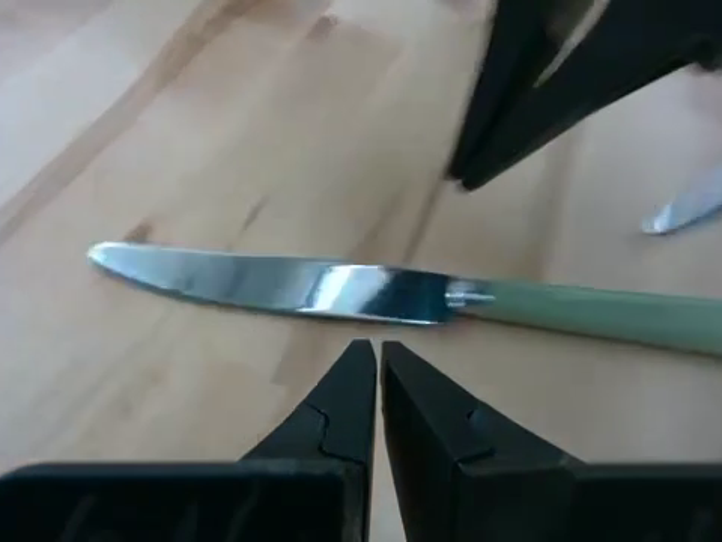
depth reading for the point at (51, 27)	20.8 centimetres.
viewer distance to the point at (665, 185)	20.5 centimetres.
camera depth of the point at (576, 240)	18.3 centimetres.
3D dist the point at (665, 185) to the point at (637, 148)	2.2 centimetres.
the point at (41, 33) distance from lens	20.5 centimetres.
